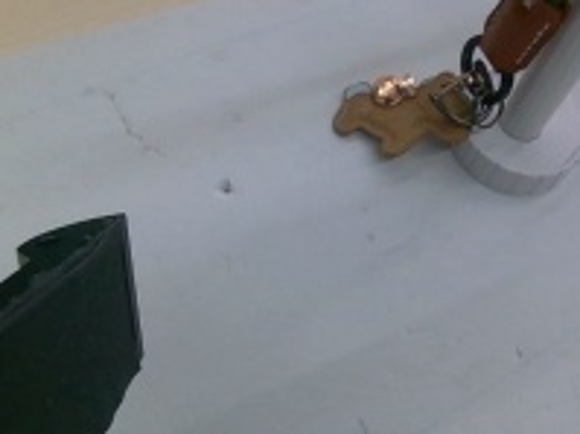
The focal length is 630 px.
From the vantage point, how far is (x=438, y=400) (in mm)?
216

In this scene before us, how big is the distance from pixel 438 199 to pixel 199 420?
0.407ft

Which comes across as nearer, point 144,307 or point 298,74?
point 144,307

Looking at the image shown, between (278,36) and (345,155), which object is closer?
(345,155)

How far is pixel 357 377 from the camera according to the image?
0.218 meters

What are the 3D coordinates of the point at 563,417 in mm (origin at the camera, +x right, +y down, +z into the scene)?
(98, 73, 217)

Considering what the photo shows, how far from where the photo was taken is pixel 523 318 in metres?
0.233

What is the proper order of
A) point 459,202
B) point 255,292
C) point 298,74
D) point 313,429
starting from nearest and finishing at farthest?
point 313,429, point 255,292, point 459,202, point 298,74

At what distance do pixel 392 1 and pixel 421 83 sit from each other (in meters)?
0.061

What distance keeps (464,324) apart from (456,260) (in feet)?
0.085

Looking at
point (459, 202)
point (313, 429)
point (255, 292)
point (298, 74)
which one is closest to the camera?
point (313, 429)

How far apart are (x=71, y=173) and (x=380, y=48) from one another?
143mm

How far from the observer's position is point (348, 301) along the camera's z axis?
0.758 feet

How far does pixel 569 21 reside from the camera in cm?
19.9

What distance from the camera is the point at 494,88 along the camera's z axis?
240 mm

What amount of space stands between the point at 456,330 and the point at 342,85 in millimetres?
117

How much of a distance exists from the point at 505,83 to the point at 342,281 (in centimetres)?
9.7

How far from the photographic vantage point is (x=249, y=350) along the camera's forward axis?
220 mm

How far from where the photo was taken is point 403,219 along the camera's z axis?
249 mm

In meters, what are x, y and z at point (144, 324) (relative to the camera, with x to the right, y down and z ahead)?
(-0.048, 0.036, 0.221)

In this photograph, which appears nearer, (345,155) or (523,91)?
(523,91)

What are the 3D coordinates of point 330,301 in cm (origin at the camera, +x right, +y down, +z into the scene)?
(1.6, 3.1, 23.1)

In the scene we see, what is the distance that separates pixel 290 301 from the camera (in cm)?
22.9
